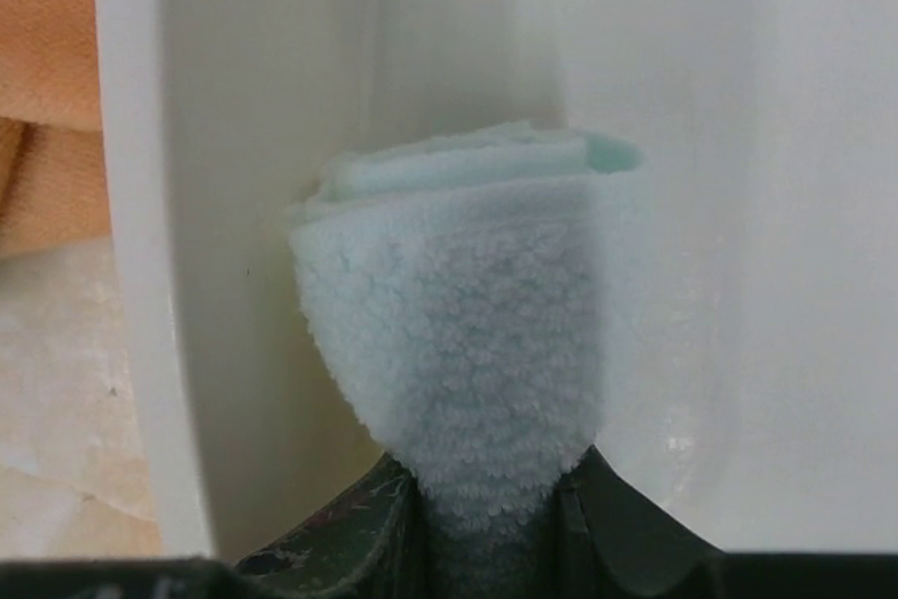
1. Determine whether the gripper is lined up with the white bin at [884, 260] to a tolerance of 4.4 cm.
nope
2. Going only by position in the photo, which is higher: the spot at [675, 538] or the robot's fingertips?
the robot's fingertips
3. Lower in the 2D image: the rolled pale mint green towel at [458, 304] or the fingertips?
the fingertips
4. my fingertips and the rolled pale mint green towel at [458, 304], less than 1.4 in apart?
nope
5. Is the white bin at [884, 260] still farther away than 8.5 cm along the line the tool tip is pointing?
nope
